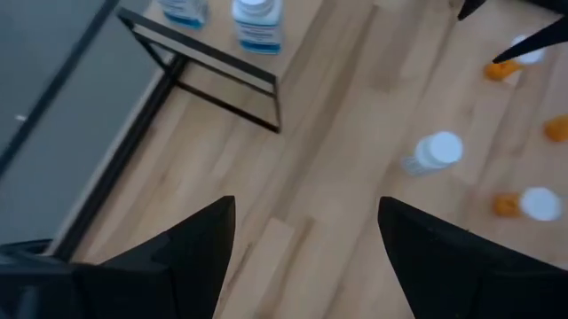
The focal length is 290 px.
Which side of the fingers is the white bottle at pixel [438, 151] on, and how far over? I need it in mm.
187 mm right
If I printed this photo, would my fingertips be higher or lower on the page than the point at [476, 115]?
lower
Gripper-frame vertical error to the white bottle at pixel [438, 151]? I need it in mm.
57 mm down
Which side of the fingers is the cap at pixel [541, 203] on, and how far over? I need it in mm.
334 mm right
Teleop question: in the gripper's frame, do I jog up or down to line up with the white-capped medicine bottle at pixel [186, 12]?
up
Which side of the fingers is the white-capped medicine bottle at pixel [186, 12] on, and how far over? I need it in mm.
122 mm left
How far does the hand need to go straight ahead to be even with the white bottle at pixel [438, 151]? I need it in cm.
25.8 cm
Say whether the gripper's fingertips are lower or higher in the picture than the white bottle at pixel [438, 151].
lower
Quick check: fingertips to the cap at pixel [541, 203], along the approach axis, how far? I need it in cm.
24.6 cm
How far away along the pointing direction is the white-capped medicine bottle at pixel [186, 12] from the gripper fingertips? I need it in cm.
26.2 cm
